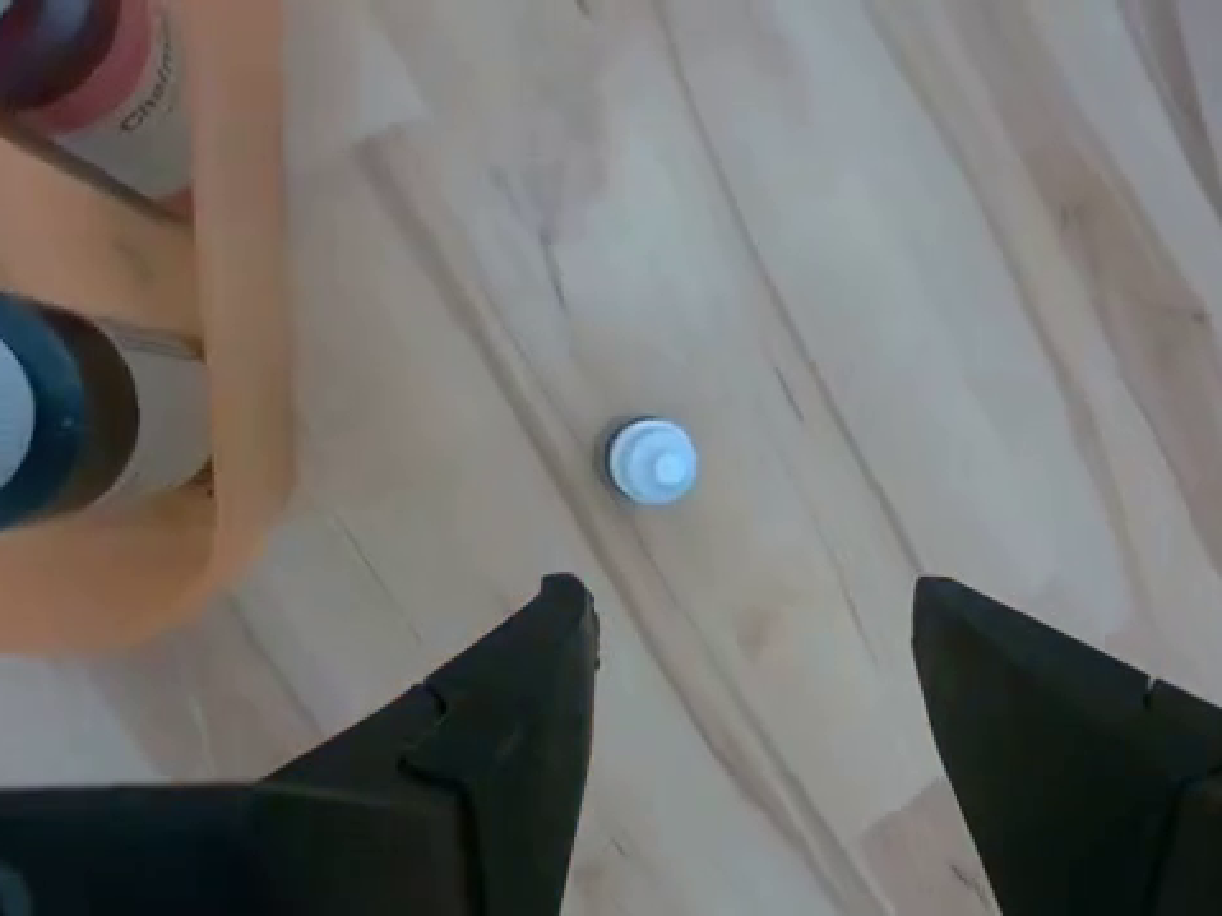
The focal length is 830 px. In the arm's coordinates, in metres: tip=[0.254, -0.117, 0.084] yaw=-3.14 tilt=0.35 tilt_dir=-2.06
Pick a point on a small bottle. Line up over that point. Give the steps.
Small bottle: at (31, 406)
Spot straight below the gripper: (654, 522)
Offset right in the picture: about -0.094 m
Offset up in the picture: about 0.026 m
Picture right, in the arm's axes = (cos(yaw), sin(yaw)) = (cos(-3.14), sin(-3.14)) = (-1.000, -0.002)
Picture up, in the arm's axes = (-sin(yaw), cos(yaw)) = (0.002, -1.000)
Move = offset right * picture right + offset up * picture up = -0.094 * (-1.000, -0.002) + 0.026 * (0.002, -1.000) = (0.094, -0.026) m
Goal = tip + move = (0.254, -0.117) + (0.094, -0.026) = (0.348, -0.143) m
Length of the move = sqrt(0.094^2 + (-0.026)^2) = 0.098 m
Lined up before moving (within 0.02 m)? 0.098 >= 0.02, so no
